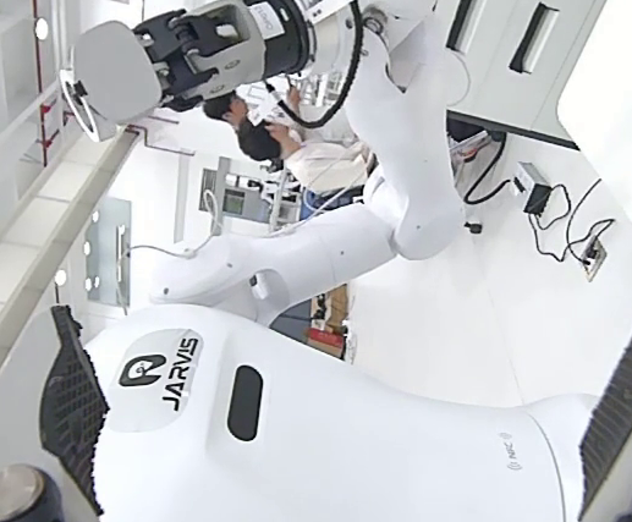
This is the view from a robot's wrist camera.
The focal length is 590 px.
(1) Could you check which is nearer to the camera, the point at 62,412 or the point at 100,104? Tell me briefly.
Solution: Closer: the point at 62,412
(2) How far from the camera would you say the point at 526,109 is? Tell me briefly.
Solution: Approximately 114.4 centimetres.
(3) Tell me the distance from the camera to the point at 245,81. Answer in a sentence.
Solution: It's roughly 41.7 centimetres from the lens.
(4) What's the z-distance of the point at 473,342 from the camera? Answer in a sentence.
Solution: The camera is 278.3 centimetres from the point at 473,342.
(5) How far from the camera would you say the point at 104,1 is? Answer in a sentence.
Solution: I'd say 582.4 centimetres.
